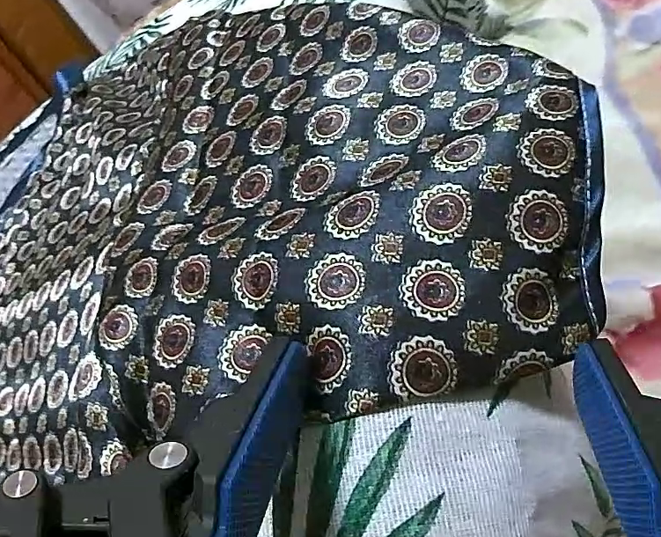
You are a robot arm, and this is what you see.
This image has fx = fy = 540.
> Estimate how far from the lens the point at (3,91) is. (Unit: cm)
122.0 centimeters
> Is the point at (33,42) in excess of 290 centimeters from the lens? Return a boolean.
false
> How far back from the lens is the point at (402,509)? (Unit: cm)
9.1 centimeters
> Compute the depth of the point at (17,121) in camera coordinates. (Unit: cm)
125.1 centimeters
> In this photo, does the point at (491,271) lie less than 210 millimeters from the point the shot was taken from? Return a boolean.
true
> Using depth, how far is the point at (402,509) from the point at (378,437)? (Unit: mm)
14 millimeters
